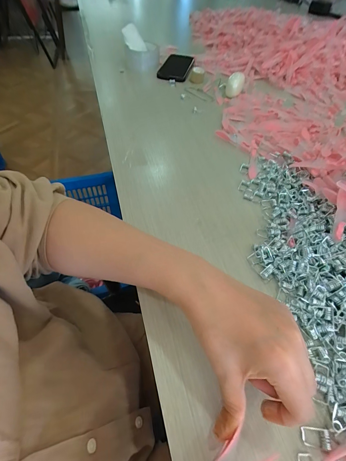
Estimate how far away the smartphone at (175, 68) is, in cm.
63.4
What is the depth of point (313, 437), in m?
0.204
